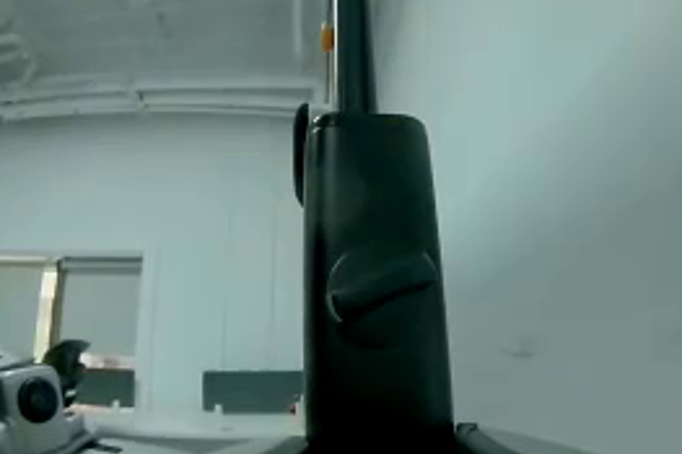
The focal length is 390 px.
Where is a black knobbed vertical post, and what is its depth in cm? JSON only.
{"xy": [374, 320], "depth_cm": 9.6}
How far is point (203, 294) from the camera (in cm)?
218.2
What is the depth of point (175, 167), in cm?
239.6
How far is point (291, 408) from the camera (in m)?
1.944
